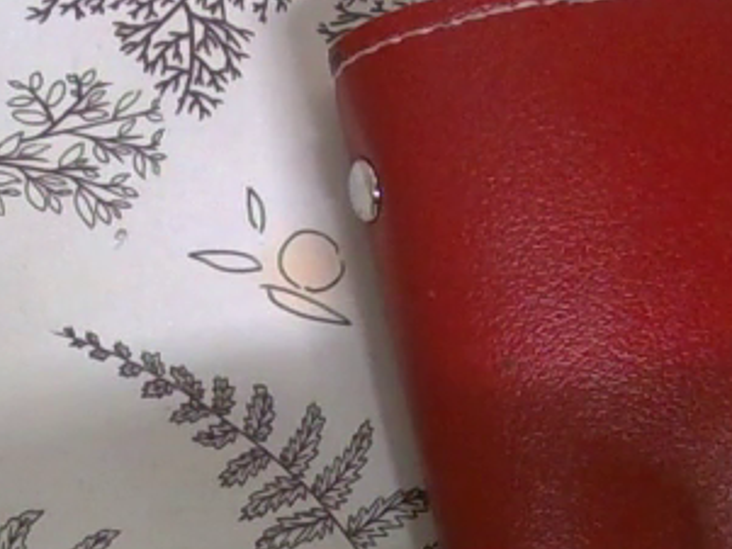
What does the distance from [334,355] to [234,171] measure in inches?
0.93

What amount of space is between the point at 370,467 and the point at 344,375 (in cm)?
1.1

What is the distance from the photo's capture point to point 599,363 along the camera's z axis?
0.096 meters

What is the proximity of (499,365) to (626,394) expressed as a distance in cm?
1.3

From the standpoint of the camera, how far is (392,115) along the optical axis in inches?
3.77

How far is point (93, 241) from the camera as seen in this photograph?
0.101 m

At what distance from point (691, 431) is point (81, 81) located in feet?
0.244

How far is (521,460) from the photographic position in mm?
93

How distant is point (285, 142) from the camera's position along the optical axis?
0.358 feet

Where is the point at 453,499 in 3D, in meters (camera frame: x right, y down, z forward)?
(0.009, 0.022, 0.095)

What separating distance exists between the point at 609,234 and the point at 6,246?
6.3 cm

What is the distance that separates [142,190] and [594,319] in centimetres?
5.0

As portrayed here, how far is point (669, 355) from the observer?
0.098 meters

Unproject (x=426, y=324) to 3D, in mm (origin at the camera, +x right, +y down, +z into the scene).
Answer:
(6, 5, 96)

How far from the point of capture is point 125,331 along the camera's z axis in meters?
0.100

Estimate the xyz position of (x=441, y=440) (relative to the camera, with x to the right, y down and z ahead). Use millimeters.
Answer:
(7, 17, 95)

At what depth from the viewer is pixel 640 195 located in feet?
0.329

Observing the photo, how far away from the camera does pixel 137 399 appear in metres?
0.099
